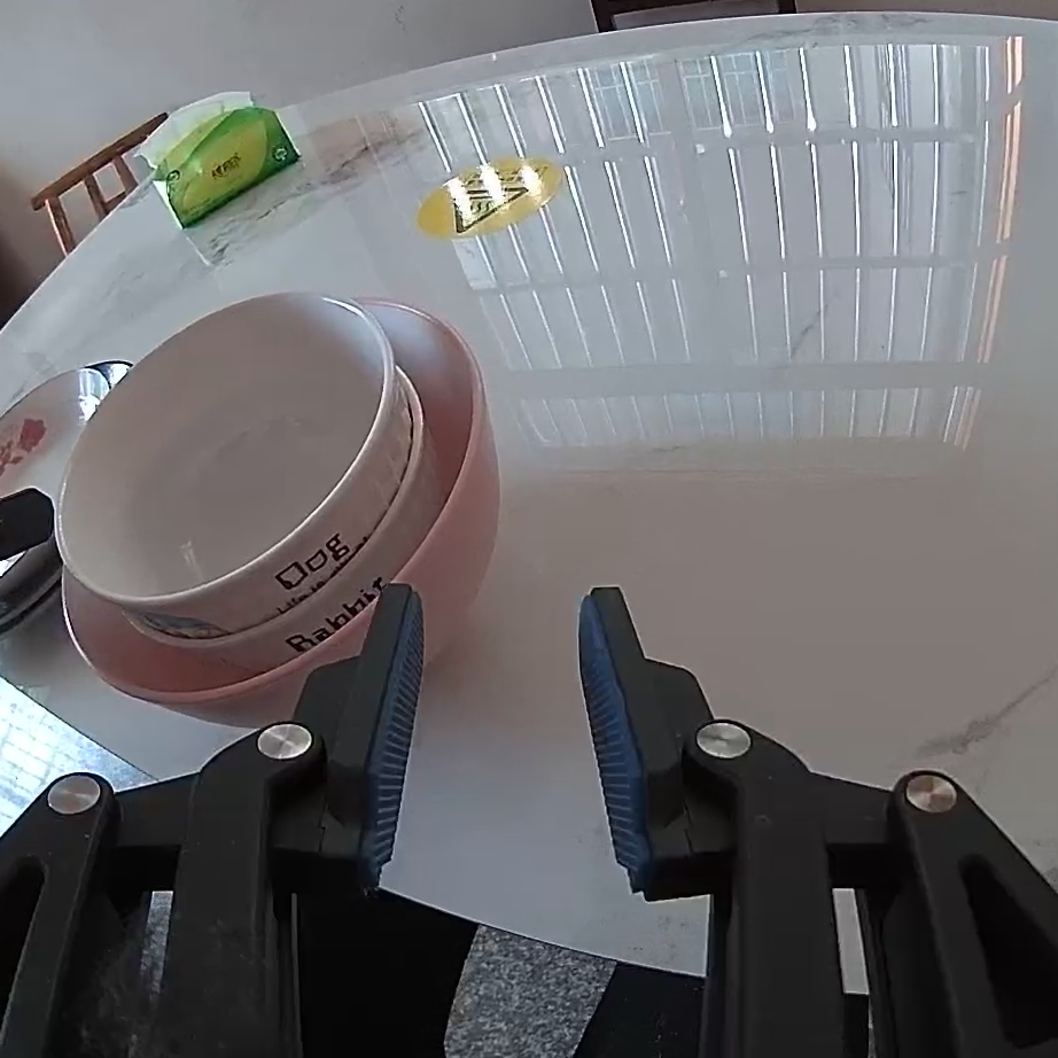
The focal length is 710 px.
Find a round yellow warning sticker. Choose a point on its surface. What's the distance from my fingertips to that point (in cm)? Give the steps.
Where the fingertips would meet: at (499, 621), depth ≈ 12.9 cm
Round yellow warning sticker: at (488, 197), depth ≈ 42.9 cm
Forward = object depth − fingertip depth = 42.9 − 12.9 = 30.0 cm
Right of the fingertips ≈ -0.5 cm
Down from the fingertips ≈ -18.1 cm
Total distance = √(forward² + right² + down²) = √(30.0² + (-0.5)² + (-18.1)²) = 35.0 cm
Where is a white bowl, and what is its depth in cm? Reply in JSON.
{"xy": [246, 457], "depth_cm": 20.9}
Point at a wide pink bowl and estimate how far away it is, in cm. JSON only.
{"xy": [450, 566], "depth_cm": 16.3}
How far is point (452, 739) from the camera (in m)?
0.203
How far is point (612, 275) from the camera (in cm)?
33.2
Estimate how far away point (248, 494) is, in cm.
20.4
